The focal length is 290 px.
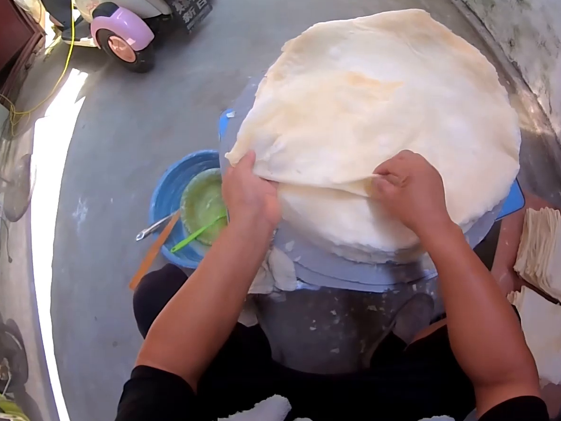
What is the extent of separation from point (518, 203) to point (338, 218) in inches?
15.48

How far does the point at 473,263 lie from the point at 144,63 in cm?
141.1

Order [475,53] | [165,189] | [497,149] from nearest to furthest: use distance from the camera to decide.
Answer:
1. [497,149]
2. [475,53]
3. [165,189]

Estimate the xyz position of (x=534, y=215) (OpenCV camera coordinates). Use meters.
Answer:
(0.631, 0.038, 0.528)

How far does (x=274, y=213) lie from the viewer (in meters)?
0.39

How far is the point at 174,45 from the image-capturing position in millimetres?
1201

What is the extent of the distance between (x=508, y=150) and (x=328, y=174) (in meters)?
0.32

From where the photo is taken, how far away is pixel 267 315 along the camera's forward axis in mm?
769

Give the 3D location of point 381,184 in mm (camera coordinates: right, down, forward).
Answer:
(143, -35, 395)

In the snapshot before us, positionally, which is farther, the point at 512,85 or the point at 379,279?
the point at 512,85

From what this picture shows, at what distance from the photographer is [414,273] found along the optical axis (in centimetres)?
45.5

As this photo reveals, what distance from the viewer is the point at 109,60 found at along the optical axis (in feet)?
4.15

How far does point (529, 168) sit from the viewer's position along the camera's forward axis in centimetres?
80.9

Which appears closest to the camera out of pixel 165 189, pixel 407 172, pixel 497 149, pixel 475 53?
pixel 407 172

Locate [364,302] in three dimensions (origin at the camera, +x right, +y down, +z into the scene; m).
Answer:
(0.223, 0.260, 0.755)

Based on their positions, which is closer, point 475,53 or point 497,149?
point 497,149

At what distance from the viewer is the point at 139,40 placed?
38.84 inches

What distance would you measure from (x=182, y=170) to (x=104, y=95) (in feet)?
2.80

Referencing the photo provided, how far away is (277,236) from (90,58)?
164.2 cm

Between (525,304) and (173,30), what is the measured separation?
66.17 inches

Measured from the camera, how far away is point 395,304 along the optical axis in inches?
28.97

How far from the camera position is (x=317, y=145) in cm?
46.3
